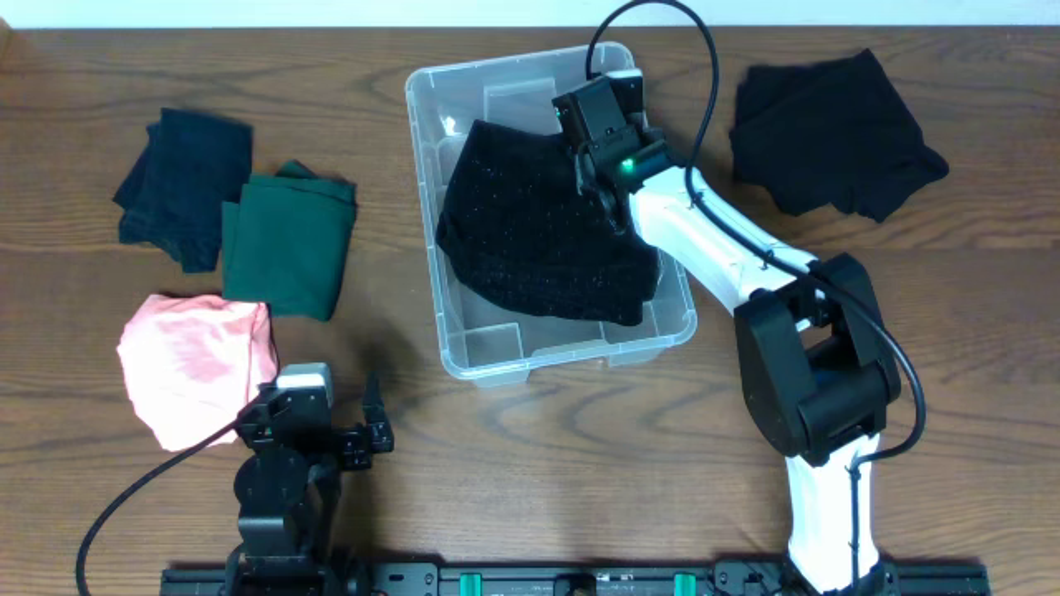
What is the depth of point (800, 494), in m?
0.62
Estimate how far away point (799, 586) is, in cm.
70.5
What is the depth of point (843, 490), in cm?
59.1
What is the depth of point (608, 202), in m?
0.68
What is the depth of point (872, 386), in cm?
53.3
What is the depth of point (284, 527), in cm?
57.1
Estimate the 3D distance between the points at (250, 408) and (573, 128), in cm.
41.0
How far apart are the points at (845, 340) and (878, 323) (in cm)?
3.2
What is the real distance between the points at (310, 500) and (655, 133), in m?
0.52
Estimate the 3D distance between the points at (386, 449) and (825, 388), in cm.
42.7
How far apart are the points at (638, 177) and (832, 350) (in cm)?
22.1
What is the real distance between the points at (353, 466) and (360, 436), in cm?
5.3
